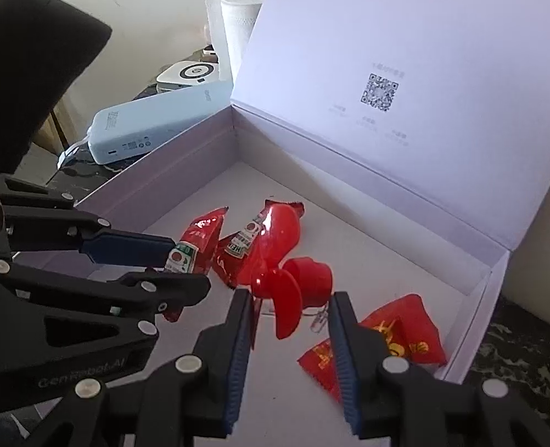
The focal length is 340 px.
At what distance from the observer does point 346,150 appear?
0.666ft

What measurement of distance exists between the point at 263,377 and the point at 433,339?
0.308 feet

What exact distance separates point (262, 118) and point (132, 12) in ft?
1.387

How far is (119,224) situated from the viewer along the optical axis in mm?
221

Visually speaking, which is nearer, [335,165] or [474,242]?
[474,242]

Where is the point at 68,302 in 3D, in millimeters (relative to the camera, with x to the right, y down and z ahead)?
(-71, 27, 98)

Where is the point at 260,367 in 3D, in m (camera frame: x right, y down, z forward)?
(-0.009, 0.081, 0.179)

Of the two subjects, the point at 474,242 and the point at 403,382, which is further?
the point at 474,242

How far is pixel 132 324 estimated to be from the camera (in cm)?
10.4

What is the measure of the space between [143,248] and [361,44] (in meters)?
0.173

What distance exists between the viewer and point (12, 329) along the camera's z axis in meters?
0.066

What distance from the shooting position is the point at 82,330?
8.8 centimetres

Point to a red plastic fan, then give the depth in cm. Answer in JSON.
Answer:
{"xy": [291, 271], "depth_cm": 11.6}

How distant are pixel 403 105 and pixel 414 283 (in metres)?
0.114

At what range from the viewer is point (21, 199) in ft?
0.410

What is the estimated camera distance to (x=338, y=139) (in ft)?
0.669

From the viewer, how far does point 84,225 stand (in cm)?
14.8

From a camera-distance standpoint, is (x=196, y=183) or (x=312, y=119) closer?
(x=312, y=119)
